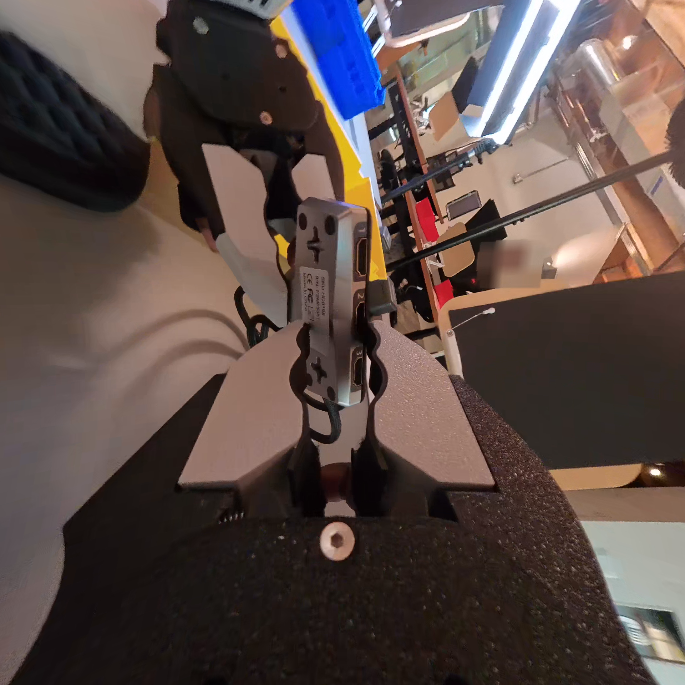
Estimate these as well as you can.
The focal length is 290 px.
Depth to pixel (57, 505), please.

Approximately 5.8 inches

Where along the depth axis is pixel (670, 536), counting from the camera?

Approximately 122.9 inches

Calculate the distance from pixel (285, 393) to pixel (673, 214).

Approximately 158.5 inches

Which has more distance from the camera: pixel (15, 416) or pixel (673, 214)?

Pixel (673, 214)

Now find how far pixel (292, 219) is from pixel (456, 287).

Approximately 90.7 inches

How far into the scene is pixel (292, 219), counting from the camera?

Approximately 6.8 inches

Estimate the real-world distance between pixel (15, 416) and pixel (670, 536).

Approximately 204.8 inches

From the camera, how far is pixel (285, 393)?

Approximately 3.4 inches

